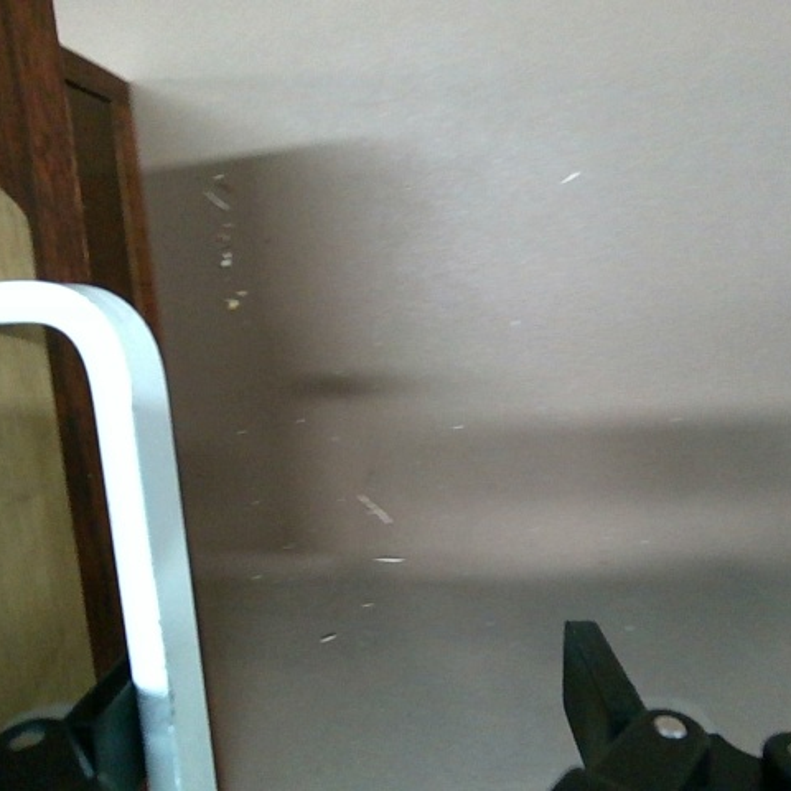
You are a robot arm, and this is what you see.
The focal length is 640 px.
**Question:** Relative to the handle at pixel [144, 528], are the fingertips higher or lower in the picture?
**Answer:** lower

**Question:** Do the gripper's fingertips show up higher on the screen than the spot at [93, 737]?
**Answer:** yes

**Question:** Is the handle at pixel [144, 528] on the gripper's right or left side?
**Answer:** left

